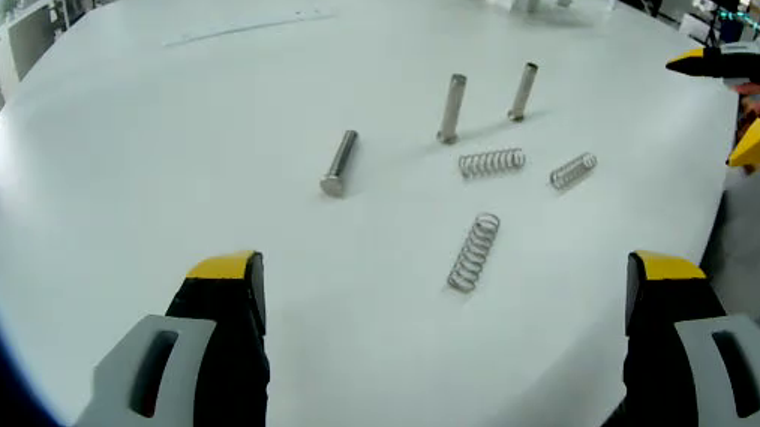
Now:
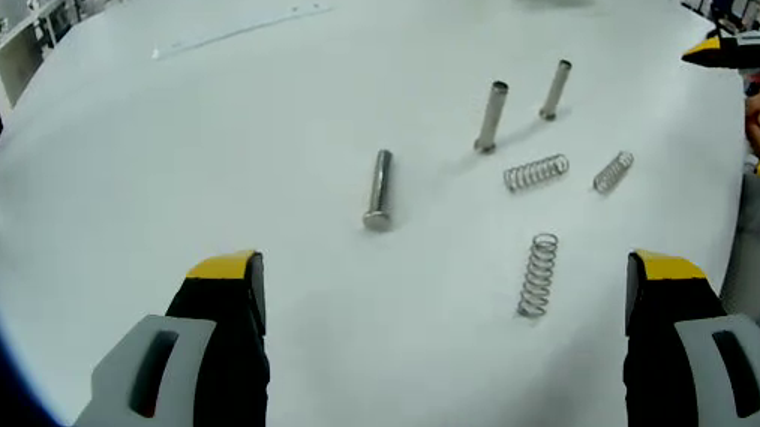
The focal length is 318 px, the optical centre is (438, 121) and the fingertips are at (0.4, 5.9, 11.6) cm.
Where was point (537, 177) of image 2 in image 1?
[492, 167]
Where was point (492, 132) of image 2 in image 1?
[453, 123]
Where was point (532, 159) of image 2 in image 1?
[490, 150]
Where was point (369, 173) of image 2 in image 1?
[335, 149]
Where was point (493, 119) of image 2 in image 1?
[454, 110]
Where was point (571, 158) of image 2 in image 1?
[529, 153]
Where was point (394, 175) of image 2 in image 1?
[356, 152]
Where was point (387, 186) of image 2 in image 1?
[347, 159]
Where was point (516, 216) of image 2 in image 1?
[465, 200]
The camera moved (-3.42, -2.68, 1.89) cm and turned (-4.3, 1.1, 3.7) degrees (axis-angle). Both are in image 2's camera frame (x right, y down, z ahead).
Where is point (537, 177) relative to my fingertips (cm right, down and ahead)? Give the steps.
Same point in image 1: (492, 167)
Lens distortion: small
With the camera's turn undone = (492, 167) rotated by (4.3, -1.1, -3.7) degrees = (487, 139)
Parallax in x = 487 - 537 = -50 px
Pixels from centre = 487 - 438 = 49 px
Depth = (focal length · move right - pixels from centre · move ahead) / parallax = (318 · (-3.42) - 49 · 1.89) / (-50) = (-1087.56 - 92.61) / (-50) = -1180.17 / (-50) = 23.6 cm
Right of the camera ≈ 7.7 cm
Down from the camera ≈ 4.3 cm
From the fingertips = (right, down, depth) - fingertips = (7.7, 4.3, 23.6) - (0.4, 5.9, 11.6) = (7.3, -1.6, 12.0) cm
If I closed now, would that point be between the fingertips? no
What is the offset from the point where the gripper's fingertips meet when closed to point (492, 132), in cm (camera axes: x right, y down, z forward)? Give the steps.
Same point in image 1: (453, 123)
Lens distortion: small
With the camera's turn undone = (453, 123) rotated by (4.3, -1.1, -3.7) degrees = (446, 98)
Parallax in x = 446 - 492 = -46 px
Pixels from centre = 446 - 438 = 8 px
Depth = (focal length · move right - pixels from centre · move ahead) / parallax = (318 · (-3.42) - 8 · 1.89) / (-46) = (-1087.56 - 15.12) / (-46) = -1102.68 / (-46) = 24.0 cm
Right of the camera = (x - centre x) · depth / focal length = (492 - 438) · 24.0 / 318 = 4.1 cm
Down from the camera = (y - centre y) · depth / focal length = (132 - 121) · 24.0 / 318 = 0.8 cm
From the fingertips = (right, down, depth) - fingertips = (4.1, 0.8, 24.0) - (0.4, 5.9, 11.6) = (3.7, -5.1, 12.4) cm
If I closed now, would that point be between the fingertips? no
